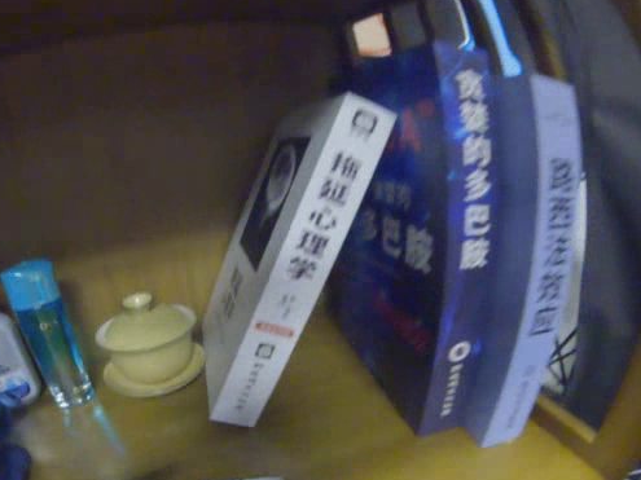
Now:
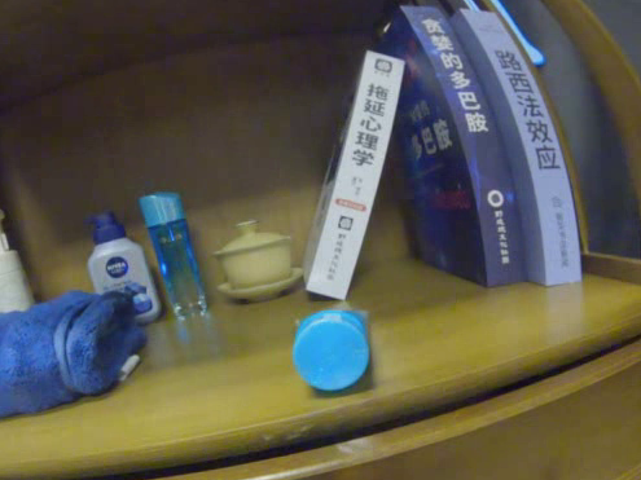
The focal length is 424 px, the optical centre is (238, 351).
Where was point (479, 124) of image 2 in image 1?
[477, 257]
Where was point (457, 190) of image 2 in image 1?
[415, 323]
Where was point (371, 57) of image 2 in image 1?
[349, 105]
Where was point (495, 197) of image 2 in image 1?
[460, 350]
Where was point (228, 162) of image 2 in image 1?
[117, 194]
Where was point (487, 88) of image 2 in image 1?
[509, 203]
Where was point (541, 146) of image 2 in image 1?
[545, 306]
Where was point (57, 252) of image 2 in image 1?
out of view
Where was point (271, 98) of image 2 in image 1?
[183, 107]
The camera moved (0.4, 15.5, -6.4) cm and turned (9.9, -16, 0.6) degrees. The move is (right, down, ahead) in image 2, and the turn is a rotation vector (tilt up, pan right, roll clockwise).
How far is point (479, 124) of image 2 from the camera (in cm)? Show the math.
Match in image 1: (477, 257)
Lens distortion: too large to triangulate
Estimated depth ≈ 22.2 cm
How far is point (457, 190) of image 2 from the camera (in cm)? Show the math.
Match in image 1: (415, 323)
Lens distortion: too large to triangulate
Estimated depth ≈ 27.1 cm
